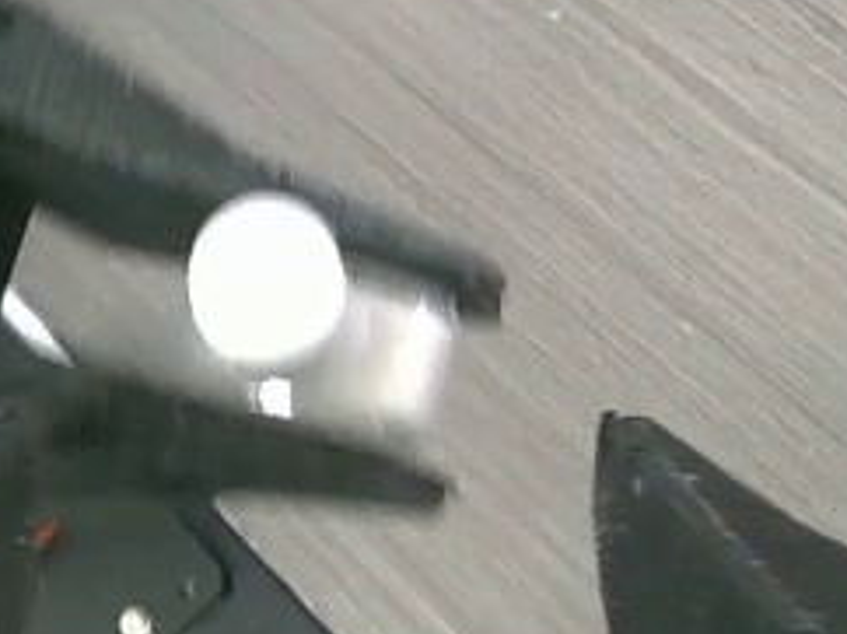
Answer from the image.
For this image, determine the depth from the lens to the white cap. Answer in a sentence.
Along the camera's viewing axis, the white cap is 14 centimeters out.
